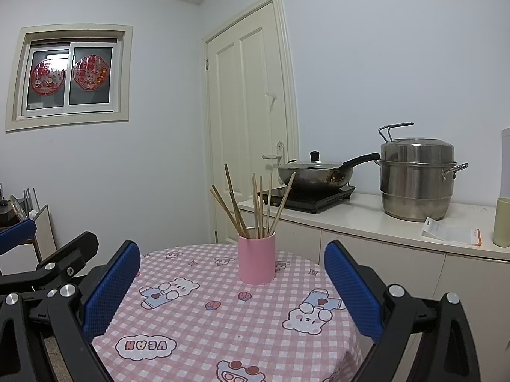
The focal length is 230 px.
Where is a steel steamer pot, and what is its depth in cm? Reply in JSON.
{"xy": [419, 169], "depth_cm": 48.9}
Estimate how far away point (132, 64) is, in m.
1.602
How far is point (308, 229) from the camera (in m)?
0.662
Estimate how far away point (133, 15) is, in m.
1.540
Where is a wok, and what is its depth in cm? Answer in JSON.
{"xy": [317, 175], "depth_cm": 77.2}
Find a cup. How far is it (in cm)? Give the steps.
Position in the image: (256, 256)
Edge pixels: (237, 260), (275, 258)
Size in the image = √((275 - 237)² + (260 - 258)²) = 38 px
True size ≈ 7.9 cm
Distance from the camera = focal length · true size / size in the image = 230 · 7.9 / 38 = 47.8 cm
